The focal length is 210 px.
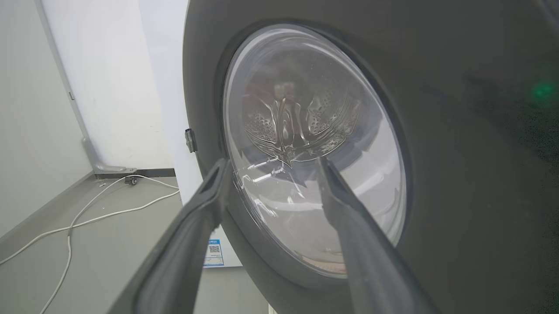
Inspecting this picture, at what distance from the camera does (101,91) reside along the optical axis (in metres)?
0.949

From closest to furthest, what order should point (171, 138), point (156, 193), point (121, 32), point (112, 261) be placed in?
point (171, 138)
point (112, 261)
point (121, 32)
point (156, 193)

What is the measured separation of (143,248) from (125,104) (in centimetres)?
65.7

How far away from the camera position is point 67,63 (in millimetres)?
885

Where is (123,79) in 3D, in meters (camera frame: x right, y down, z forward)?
(-0.689, -0.320, 0.933)

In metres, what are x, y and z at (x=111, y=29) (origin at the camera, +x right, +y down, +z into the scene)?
(-0.684, -0.499, 0.843)

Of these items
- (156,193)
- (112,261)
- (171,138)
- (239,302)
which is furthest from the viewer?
(156,193)

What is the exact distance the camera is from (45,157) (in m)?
0.829

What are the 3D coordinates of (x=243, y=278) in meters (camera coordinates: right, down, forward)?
(-0.104, 0.377, 0.628)

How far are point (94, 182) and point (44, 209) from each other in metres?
0.287

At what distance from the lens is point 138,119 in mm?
1016

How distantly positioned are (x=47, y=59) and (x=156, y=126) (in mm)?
487

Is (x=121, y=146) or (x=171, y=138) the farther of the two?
(x=121, y=146)

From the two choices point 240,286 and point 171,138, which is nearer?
point 171,138

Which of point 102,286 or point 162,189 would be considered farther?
point 162,189

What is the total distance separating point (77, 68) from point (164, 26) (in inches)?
34.25

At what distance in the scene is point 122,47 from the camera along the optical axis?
2.878ft

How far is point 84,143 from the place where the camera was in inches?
40.27

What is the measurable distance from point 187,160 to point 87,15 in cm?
87.0

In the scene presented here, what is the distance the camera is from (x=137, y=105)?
988mm

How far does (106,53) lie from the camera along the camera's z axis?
881 mm

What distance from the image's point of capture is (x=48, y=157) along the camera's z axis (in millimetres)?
845

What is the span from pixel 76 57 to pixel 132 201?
2.213 feet
